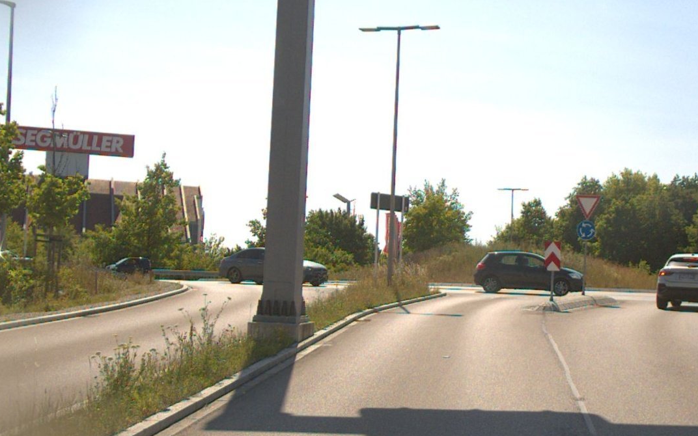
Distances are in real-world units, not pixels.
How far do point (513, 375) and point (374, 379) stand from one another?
68.7 inches

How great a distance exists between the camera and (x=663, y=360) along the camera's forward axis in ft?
47.5

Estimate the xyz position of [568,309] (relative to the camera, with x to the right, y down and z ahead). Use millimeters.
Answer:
(5720, 2265, 27043)

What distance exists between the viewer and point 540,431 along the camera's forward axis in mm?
8850

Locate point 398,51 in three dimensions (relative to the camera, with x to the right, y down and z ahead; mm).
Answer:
(1551, -5000, 33121)

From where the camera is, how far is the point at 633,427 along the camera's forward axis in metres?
8.97

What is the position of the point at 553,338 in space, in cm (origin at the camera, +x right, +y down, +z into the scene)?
(351, 197, 1787)

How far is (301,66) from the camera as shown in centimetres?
1675

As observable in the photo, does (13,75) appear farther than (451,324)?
Yes

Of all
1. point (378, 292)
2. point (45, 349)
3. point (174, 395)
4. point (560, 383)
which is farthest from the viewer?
point (378, 292)

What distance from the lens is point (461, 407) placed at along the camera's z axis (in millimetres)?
10180

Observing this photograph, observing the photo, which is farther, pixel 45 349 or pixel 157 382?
pixel 45 349

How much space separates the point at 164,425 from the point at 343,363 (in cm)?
527

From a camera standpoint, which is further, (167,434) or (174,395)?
(174,395)

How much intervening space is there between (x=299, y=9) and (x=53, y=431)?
10.3 meters

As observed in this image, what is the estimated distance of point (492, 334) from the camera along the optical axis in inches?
739

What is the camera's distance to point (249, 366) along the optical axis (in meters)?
12.8

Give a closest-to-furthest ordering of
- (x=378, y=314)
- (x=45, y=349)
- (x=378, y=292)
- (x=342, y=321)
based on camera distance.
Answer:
(x=45, y=349) < (x=342, y=321) < (x=378, y=314) < (x=378, y=292)

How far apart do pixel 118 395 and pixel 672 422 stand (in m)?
4.97

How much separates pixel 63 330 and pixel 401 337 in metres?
5.62

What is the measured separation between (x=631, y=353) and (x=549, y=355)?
1411mm

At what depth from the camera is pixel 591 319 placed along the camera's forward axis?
22996mm

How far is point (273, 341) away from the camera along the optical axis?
48.7 feet
